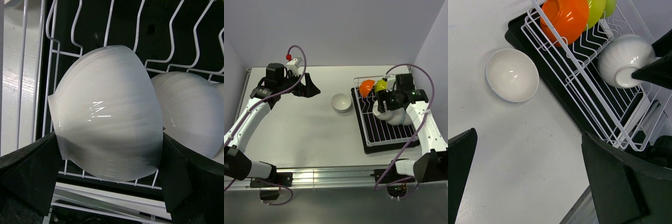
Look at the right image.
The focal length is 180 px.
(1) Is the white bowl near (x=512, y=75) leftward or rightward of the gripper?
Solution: left
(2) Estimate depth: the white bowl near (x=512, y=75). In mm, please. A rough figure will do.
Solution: 430 millimeters
